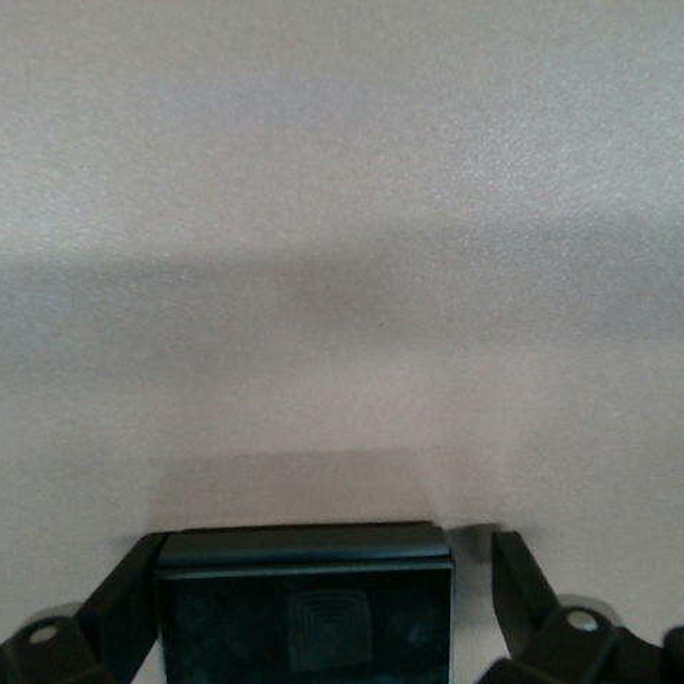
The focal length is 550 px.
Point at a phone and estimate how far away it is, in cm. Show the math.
Pixel: (305, 606)
Edge pixels: (156, 603), (452, 603)
Span in the image = 452 − 156 = 296 px
Actual span ≈ 7.0 cm
Distance from the camera = focal length × actual span / span in the image = 550 × 7.0 / 296 = 13.0 cm
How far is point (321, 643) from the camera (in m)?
0.131
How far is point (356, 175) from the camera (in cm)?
12.8
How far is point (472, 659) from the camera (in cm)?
15.3
